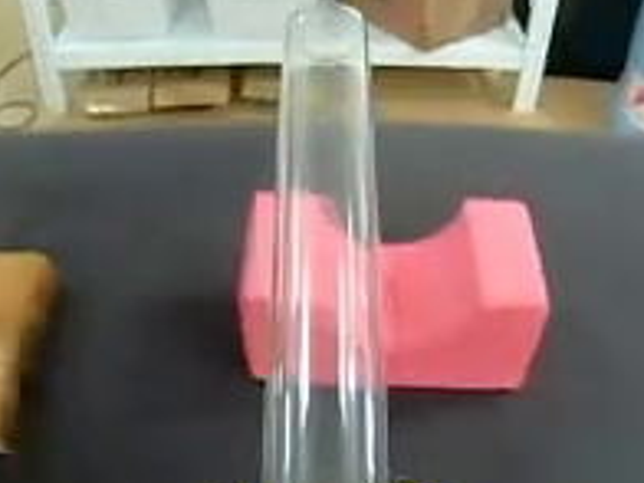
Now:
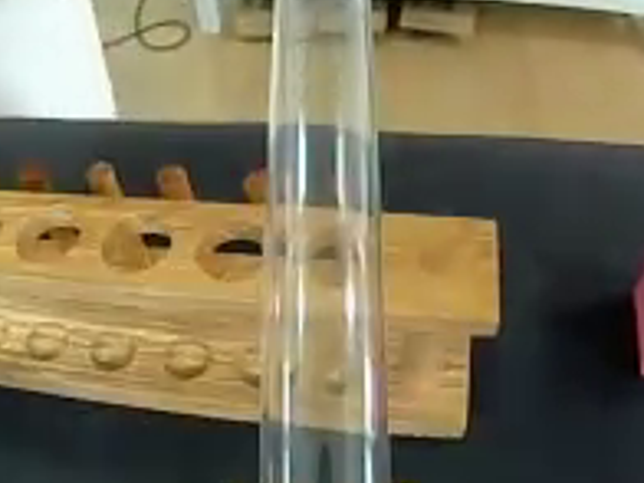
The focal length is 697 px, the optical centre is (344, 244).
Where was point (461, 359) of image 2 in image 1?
[4, 352]
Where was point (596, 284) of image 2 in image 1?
[220, 270]
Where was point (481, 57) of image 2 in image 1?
hidden
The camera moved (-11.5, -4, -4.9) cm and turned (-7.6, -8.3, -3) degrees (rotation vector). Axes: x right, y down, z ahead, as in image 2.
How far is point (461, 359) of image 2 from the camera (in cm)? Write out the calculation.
In image 1: (4, 352)
Lens distortion: too large to triangulate
Depth by eye ≈ 25.0 cm
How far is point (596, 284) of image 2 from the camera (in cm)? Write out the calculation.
In image 1: (220, 270)
Lens distortion: too large to triangulate
Depth by eye ≈ 28.4 cm
